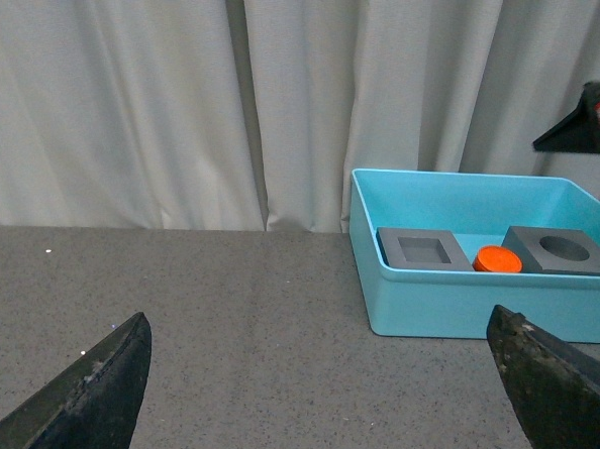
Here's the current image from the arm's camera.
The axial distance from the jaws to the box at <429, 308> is 25 centimeters.
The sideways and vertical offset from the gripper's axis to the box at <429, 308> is 15 centimeters right and 20 centimeters down.
